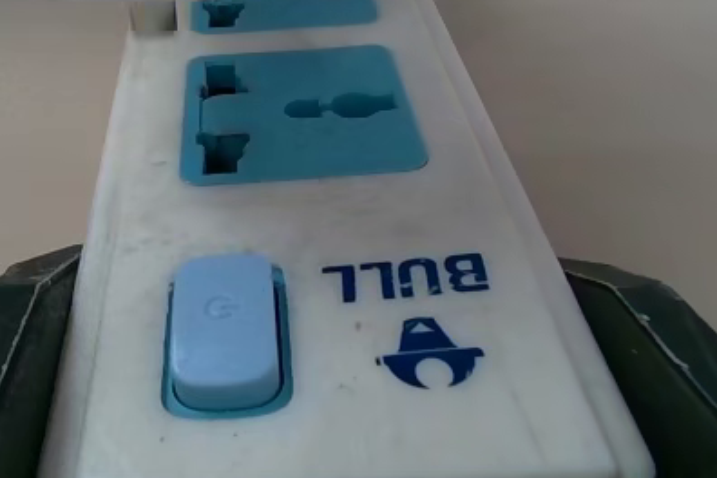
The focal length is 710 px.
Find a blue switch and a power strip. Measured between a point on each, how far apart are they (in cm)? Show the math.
Blue switch: pixel (221, 323), depth ≈ 7.0 cm
Power strip: pixel (448, 411), depth ≈ 6.5 cm
Gap across the image ≈ 2.2 cm
Depth gap = 7.0 - 6.5 = 0.5 cm
Straight-line distance = sqrt(gap across the image^2 + depth gap^2) = sqrt(2.2^2 + 0.5^2) = 2.3 cm
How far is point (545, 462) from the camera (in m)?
0.062
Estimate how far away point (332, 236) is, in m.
0.082
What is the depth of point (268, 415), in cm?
6.6
